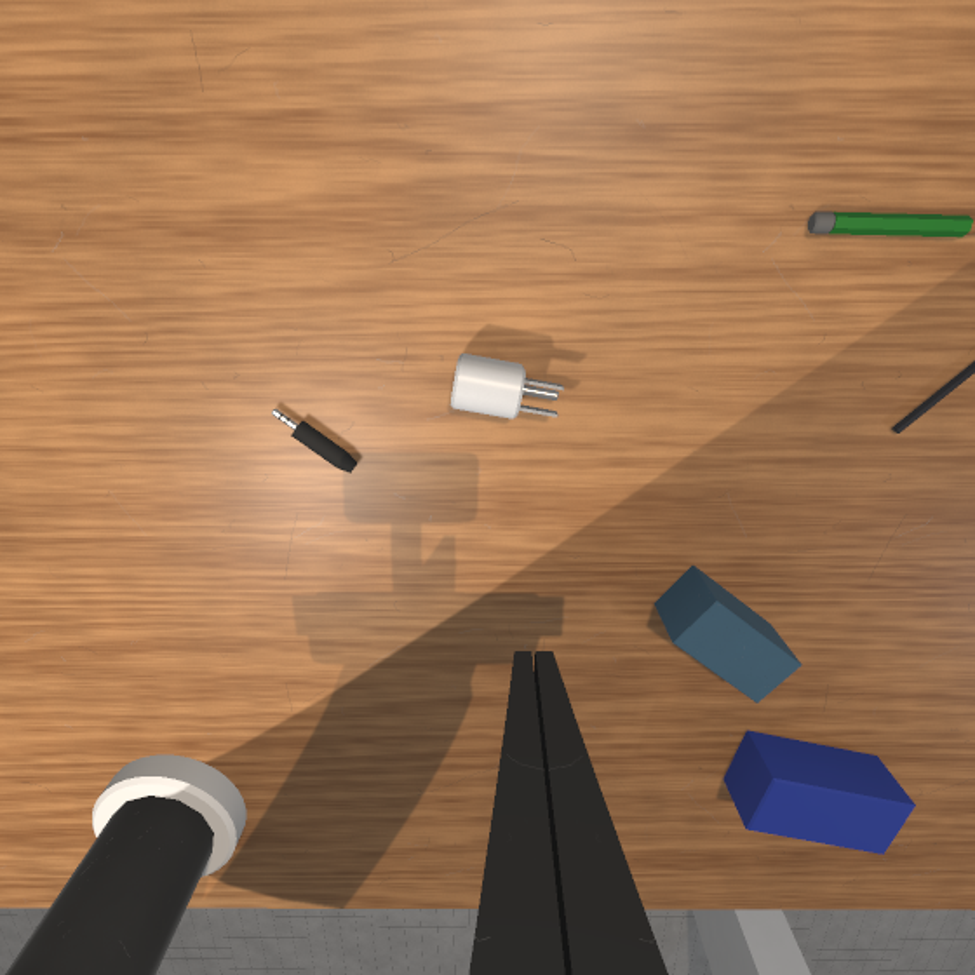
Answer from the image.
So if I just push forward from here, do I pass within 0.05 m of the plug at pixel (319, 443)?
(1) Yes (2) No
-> (2) No
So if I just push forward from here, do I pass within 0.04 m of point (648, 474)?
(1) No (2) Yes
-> (1) No
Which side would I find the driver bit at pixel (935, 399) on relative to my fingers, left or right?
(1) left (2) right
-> (2) right
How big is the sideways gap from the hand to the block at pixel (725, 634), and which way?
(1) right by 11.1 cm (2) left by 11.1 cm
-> (1) right by 11.1 cm
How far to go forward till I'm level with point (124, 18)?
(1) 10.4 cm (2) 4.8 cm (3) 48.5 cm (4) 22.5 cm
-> (4) 22.5 cm
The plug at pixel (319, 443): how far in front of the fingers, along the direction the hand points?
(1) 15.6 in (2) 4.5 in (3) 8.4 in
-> (3) 8.4 in
